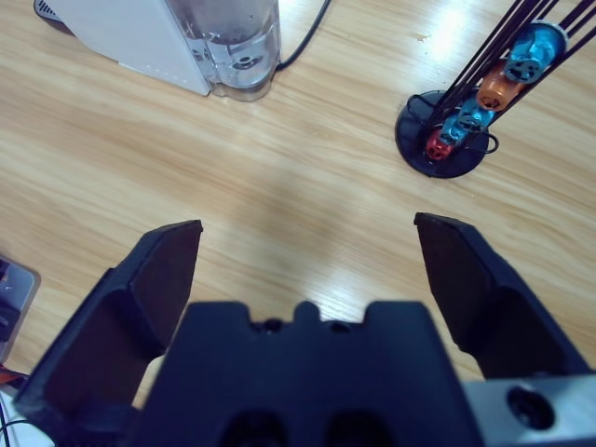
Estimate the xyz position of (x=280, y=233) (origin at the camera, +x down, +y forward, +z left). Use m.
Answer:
(-0.003, 0.318, 0.028)

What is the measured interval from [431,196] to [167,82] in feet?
1.156

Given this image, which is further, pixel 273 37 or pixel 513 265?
pixel 513 265

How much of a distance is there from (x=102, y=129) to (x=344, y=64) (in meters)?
0.308

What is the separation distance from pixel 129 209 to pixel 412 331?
35.1 centimetres

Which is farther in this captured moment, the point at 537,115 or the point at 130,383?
the point at 537,115

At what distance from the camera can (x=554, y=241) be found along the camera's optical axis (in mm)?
322

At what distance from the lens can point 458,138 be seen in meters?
0.266

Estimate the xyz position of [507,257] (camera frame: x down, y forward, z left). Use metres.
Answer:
(0.025, 0.318, -0.234)

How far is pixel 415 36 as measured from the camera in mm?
356

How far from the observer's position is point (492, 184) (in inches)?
13.02

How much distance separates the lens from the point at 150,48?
11.19 inches

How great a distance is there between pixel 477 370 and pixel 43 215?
0.514 m

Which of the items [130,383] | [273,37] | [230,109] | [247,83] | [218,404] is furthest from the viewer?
[230,109]

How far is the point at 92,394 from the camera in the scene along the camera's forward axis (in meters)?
0.060

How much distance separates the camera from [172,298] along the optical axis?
0.091m

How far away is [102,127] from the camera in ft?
1.093

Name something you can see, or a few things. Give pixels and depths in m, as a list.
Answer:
- rack [447, 140]: 0.277 m
